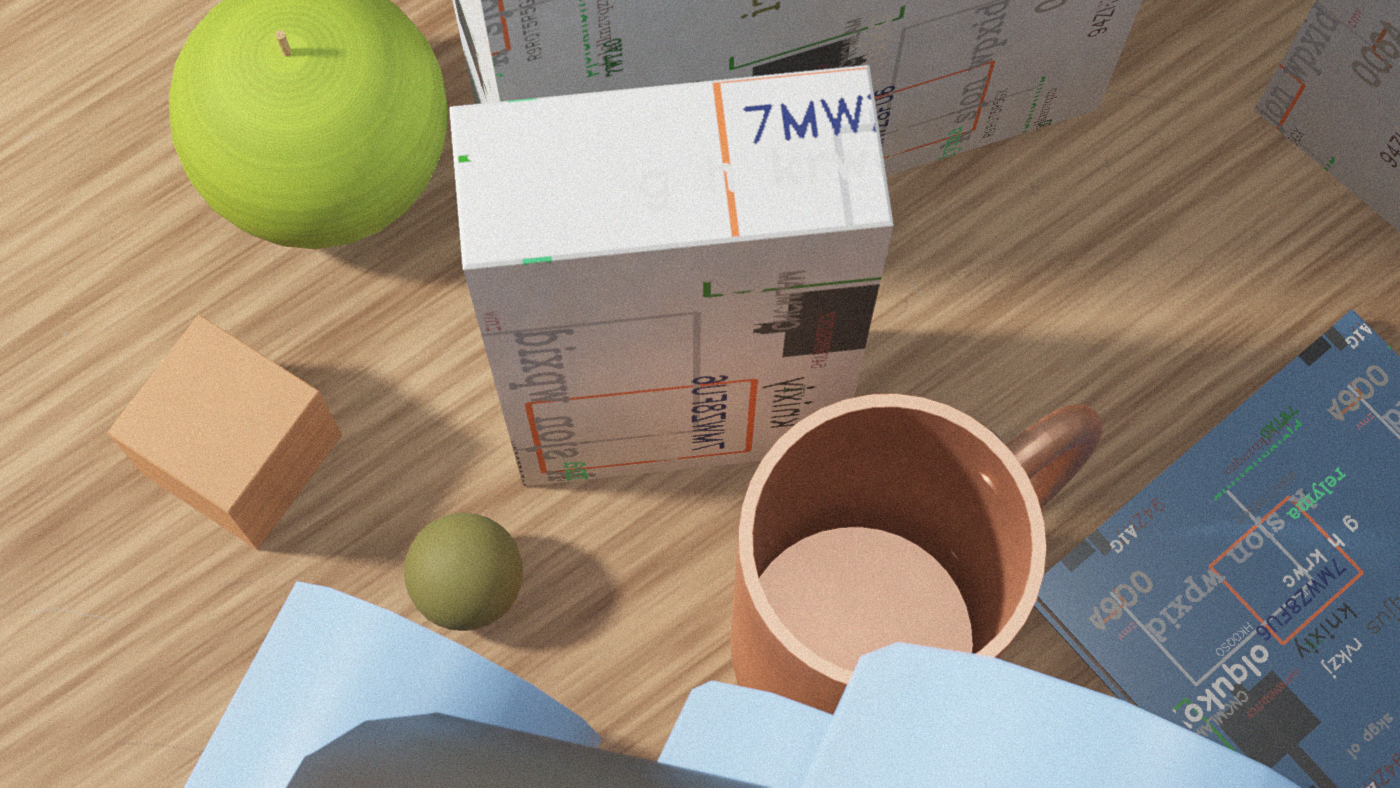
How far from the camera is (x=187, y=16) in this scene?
64.9 cm

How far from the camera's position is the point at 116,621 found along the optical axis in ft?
1.94

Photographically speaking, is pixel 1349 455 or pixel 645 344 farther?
pixel 1349 455

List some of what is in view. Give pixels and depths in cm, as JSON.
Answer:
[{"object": "ball", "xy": [463, 571], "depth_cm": 56.3}, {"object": "box", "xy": [672, 265], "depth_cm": 45.6}]

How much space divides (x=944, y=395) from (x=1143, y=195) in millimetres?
87

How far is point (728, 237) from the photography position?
0.45 meters

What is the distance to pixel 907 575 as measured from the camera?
0.59 metres

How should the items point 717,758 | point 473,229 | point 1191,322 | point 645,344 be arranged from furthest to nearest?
point 1191,322 > point 645,344 > point 473,229 > point 717,758

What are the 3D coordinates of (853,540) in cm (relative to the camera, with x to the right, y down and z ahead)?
(4.3, 4.1, 59.4)

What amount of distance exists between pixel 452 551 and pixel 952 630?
0.14m

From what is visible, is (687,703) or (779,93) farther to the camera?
(779,93)

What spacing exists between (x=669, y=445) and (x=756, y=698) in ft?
0.81

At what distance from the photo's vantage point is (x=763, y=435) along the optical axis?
1.908 ft

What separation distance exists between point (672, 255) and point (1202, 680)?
0.22m

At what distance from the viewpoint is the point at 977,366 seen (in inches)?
24.20

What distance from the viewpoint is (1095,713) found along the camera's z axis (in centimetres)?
23.6

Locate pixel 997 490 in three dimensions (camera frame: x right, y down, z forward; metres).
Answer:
(0.070, 0.023, 0.504)

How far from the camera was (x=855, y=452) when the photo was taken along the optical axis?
52.5 cm
